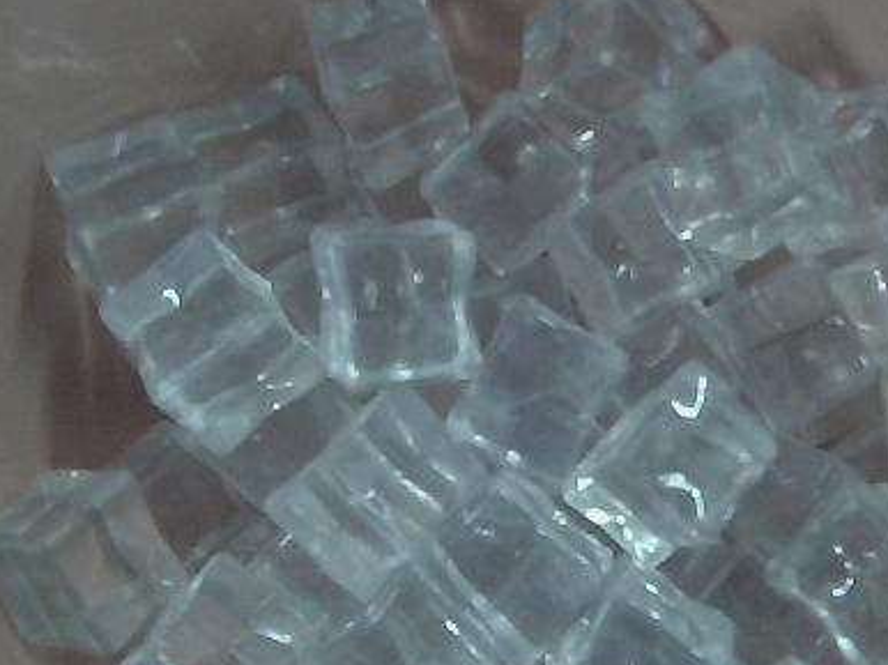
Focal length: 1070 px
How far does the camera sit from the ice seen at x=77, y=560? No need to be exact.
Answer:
6 inches.
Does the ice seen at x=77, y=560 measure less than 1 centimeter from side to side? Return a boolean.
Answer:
False
